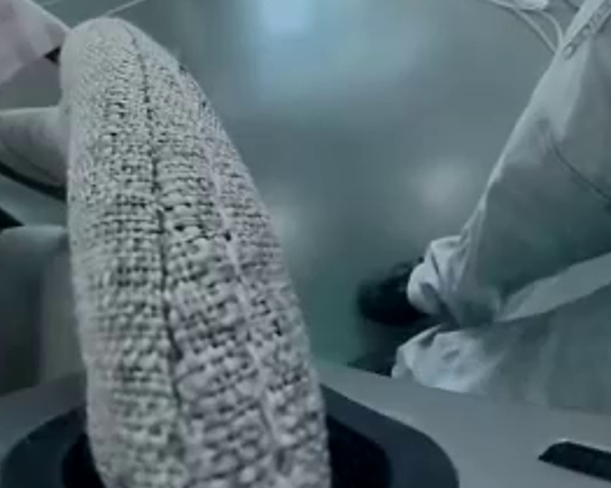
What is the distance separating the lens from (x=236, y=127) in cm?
94.6

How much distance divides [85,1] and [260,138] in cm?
111.0

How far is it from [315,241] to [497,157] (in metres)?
0.559

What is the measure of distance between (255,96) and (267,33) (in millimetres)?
268

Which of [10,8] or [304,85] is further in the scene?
[304,85]

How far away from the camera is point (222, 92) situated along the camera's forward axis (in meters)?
0.973

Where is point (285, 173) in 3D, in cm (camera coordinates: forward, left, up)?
(91.4, 4.8, 18.2)

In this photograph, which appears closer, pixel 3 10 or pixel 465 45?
pixel 3 10

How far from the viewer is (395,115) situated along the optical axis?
3.173ft

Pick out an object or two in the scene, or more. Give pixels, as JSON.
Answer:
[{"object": "curved backrest", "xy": [166, 260]}]

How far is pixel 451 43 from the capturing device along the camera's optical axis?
103.7cm

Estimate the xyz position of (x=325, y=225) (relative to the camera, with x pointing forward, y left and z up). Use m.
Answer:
(0.887, -0.049, 0.045)

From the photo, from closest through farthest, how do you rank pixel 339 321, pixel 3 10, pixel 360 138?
pixel 3 10 → pixel 339 321 → pixel 360 138

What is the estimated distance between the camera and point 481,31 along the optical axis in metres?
1.054

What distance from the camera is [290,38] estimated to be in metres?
1.031

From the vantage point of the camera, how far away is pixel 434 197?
35.89 inches

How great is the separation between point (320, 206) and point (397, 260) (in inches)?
8.88

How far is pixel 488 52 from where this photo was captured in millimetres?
1031
